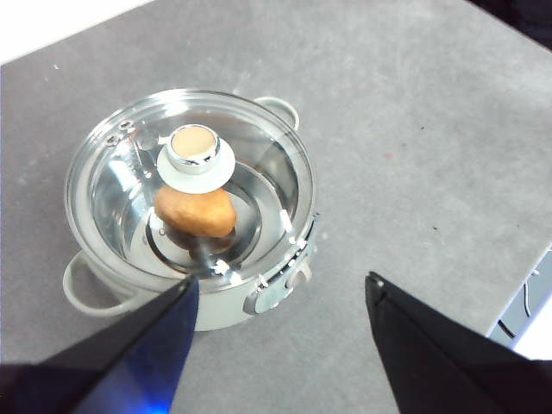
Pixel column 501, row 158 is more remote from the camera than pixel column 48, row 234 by 127 mm.
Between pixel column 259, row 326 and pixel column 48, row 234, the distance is 290 mm.
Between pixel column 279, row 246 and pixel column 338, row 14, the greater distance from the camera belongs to pixel column 338, row 14.
